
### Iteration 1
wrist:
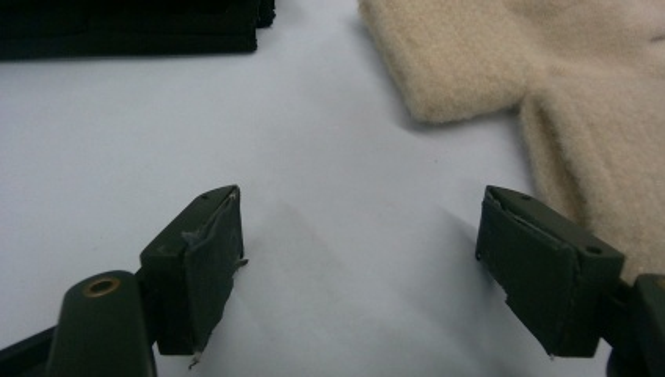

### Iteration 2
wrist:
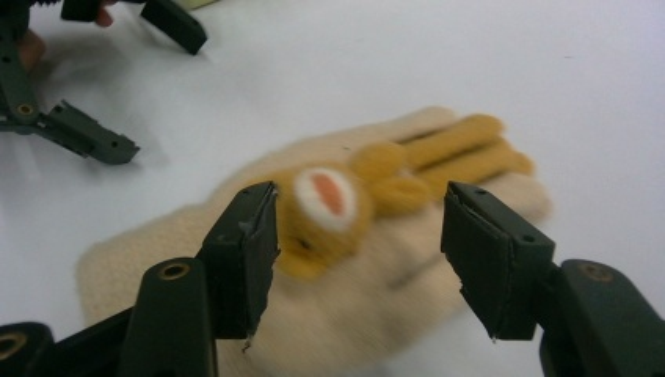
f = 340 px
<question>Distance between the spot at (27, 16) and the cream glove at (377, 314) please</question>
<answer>240 millimetres</answer>
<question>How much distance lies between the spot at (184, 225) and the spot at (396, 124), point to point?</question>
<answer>131 millimetres</answer>
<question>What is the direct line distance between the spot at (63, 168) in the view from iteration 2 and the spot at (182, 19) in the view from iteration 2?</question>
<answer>118 millimetres</answer>
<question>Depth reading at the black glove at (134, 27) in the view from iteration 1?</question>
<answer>144 millimetres</answer>
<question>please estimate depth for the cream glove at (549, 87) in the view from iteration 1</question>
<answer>115 millimetres</answer>
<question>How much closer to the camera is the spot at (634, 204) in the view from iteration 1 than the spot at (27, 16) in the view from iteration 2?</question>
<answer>96 millimetres</answer>
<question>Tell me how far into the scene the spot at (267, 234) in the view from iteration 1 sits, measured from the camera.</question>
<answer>109 millimetres</answer>
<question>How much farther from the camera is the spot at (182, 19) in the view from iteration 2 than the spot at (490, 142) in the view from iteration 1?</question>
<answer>97 millimetres</answer>
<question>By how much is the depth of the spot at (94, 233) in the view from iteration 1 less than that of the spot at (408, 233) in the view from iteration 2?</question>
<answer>52 millimetres</answer>
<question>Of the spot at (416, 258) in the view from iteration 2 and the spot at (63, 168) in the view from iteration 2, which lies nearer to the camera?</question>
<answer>the spot at (416, 258) in the view from iteration 2</answer>
